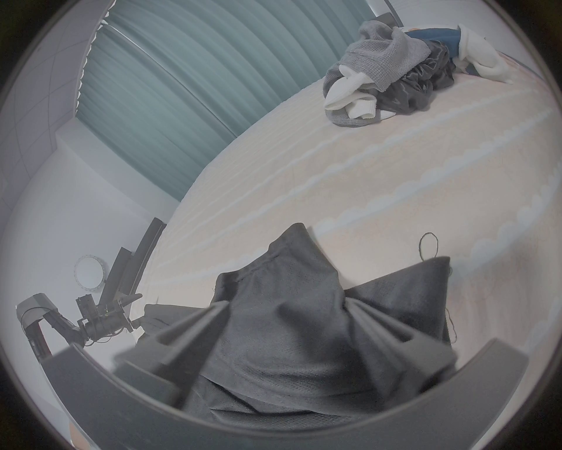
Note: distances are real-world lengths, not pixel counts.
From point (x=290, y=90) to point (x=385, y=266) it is 1.533 m.
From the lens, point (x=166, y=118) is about 1.189 m away.
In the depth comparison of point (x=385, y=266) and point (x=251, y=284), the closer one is point (x=385, y=266).
